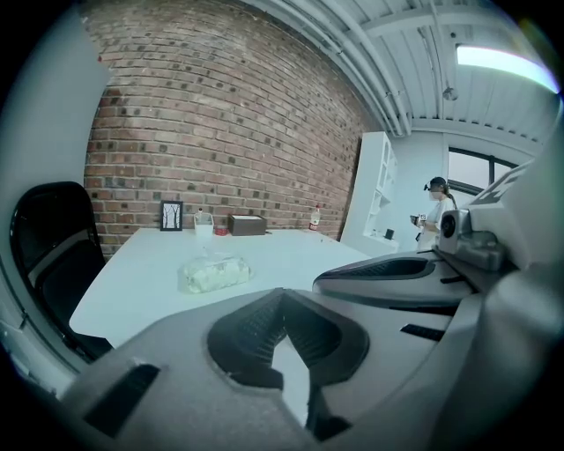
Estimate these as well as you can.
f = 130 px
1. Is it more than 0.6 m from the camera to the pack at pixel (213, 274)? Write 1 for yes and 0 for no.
0
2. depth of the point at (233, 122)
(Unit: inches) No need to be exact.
24 in
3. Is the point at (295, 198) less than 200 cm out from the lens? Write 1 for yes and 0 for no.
1
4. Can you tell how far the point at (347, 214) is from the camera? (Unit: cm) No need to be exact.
155 cm
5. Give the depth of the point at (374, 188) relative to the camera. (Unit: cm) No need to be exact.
117 cm
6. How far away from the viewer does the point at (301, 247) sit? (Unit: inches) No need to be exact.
28 in
